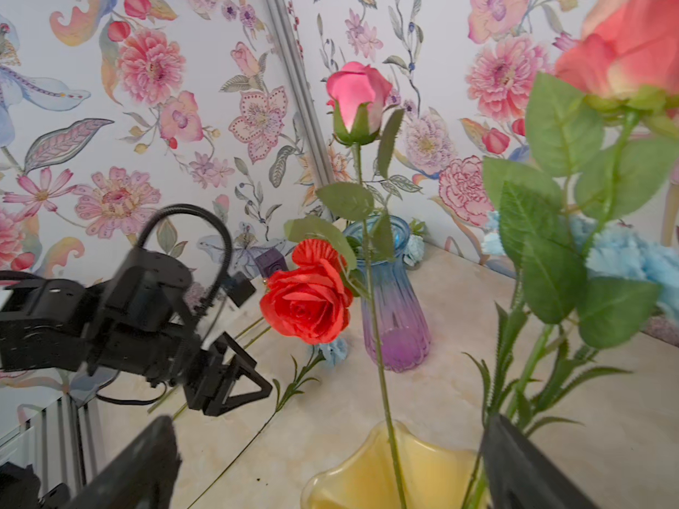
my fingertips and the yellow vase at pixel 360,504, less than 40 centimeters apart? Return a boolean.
true
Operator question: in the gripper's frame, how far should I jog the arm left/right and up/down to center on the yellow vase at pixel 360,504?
right: 2.2 centimeters, then down: 20.2 centimeters
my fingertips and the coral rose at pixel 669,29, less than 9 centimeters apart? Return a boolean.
false
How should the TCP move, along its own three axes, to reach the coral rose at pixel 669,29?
right: 15.3 centimeters, then up: 9.0 centimeters, then forward: 12.6 centimeters
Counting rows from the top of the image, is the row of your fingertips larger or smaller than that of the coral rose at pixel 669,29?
larger
